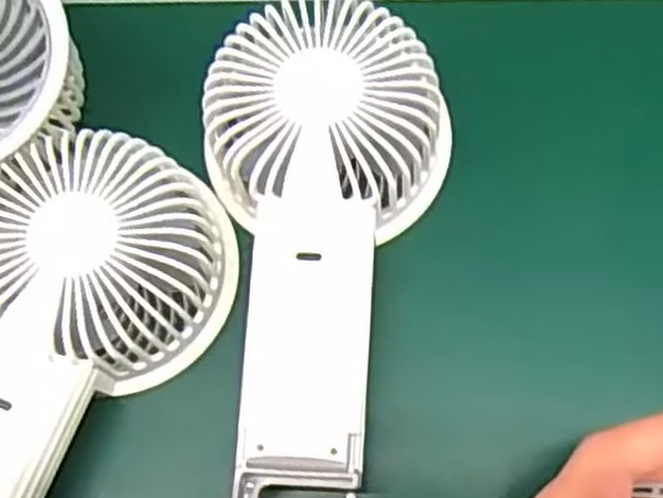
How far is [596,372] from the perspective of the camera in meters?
0.34

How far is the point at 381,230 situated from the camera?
29.8 centimetres

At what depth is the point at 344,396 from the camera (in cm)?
26.2

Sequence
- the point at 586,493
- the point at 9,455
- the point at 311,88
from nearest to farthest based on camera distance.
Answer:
the point at 586,493
the point at 9,455
the point at 311,88

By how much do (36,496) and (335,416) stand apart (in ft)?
0.32

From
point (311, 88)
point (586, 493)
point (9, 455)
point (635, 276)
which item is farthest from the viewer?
point (635, 276)

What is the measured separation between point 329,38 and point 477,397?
0.463 ft

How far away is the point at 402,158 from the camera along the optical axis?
0.956 ft

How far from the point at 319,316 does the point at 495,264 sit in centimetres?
9.7

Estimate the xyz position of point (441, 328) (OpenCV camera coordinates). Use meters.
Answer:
(0.042, 0.031, 0.318)

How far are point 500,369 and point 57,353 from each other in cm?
16.4

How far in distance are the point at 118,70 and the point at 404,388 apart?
0.543 ft

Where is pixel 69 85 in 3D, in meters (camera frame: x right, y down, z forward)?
(-0.096, -0.059, 0.315)

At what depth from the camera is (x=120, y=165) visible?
0.921 ft

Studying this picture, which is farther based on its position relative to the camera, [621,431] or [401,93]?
[401,93]

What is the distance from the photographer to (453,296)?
324mm

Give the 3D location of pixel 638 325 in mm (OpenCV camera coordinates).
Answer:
(131, 33, 349)

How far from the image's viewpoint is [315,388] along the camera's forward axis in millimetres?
263

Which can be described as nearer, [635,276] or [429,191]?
[429,191]

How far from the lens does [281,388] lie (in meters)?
0.27

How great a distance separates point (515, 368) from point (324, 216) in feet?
0.35

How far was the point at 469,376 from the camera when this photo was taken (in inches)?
12.41
